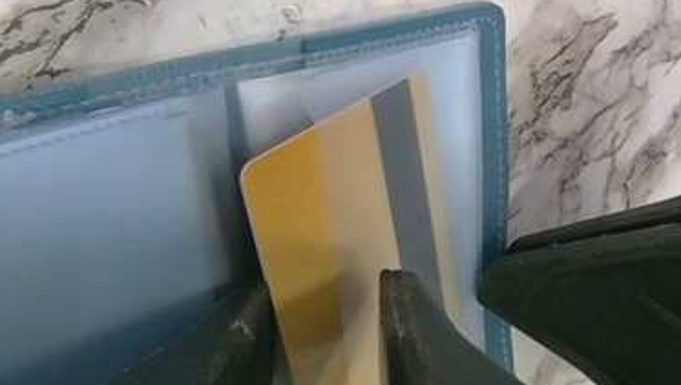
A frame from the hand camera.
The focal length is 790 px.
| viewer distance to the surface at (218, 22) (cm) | 14.1 |
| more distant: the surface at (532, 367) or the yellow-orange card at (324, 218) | surface at (532, 367) |
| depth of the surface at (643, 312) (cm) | 16.7 |
